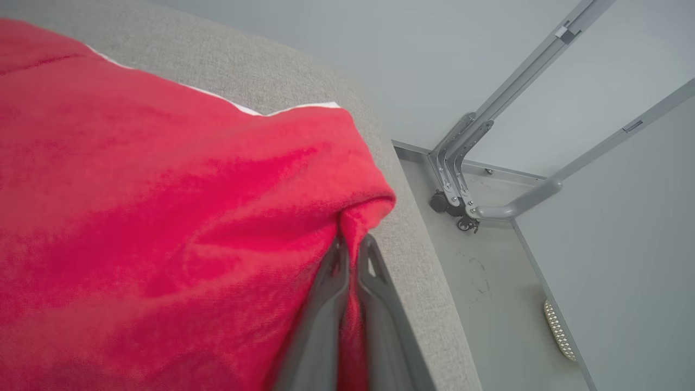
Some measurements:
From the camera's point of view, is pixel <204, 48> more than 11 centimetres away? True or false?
true

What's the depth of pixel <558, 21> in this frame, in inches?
22.3

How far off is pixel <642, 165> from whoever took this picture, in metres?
0.498

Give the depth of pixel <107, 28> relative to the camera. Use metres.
0.179

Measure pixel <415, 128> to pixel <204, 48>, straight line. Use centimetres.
63.9

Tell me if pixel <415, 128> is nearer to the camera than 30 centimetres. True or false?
false

